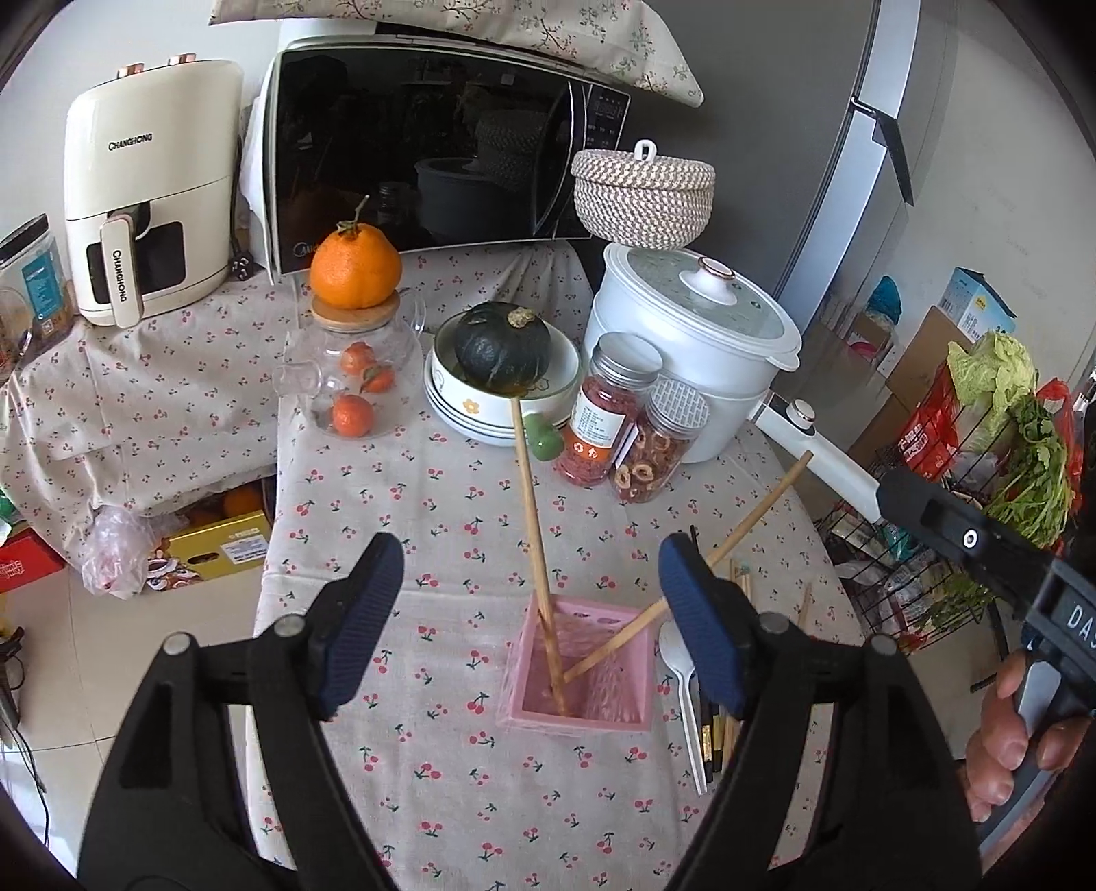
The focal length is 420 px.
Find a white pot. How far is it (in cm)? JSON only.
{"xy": [692, 342], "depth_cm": 33.9}
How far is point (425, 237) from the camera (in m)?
0.448
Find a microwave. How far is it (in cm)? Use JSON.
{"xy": [438, 151], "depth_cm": 37.4}
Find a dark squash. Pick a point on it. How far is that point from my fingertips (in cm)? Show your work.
Where the fingertips would meet: at (528, 541), depth ≈ 13.1 cm
Dark squash: at (499, 383), depth ≈ 39.3 cm
Forward = object depth − fingertip depth = 39.3 − 13.1 = 26.2 cm
Right of the fingertips ≈ -2.8 cm
Down from the fingertips ≈ -8.0 cm
Straight-line distance = √(forward² + right² + down²) = √(26.2² + (-2.8)² + (-8.0)²) = 27.5 cm
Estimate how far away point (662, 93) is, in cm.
40.4
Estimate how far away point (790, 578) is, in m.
0.374
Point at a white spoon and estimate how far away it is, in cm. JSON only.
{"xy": [677, 665], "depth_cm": 28.6}
